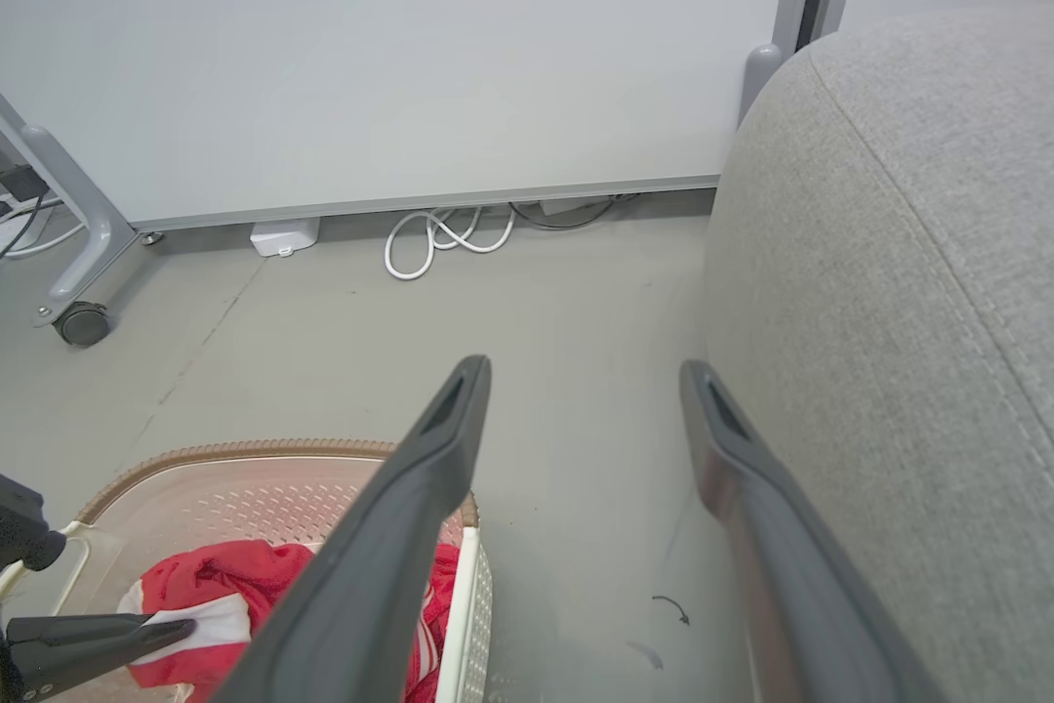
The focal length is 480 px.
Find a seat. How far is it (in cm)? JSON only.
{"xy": [992, 294], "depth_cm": 14.0}
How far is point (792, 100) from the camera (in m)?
0.274
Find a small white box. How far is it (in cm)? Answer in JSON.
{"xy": [283, 236], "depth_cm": 74.4}
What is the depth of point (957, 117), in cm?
18.9
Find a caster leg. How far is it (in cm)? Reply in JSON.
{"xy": [80, 322], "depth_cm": 63.5}
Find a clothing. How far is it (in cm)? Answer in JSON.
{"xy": [222, 576], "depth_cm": 29.9}
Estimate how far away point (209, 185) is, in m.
0.668
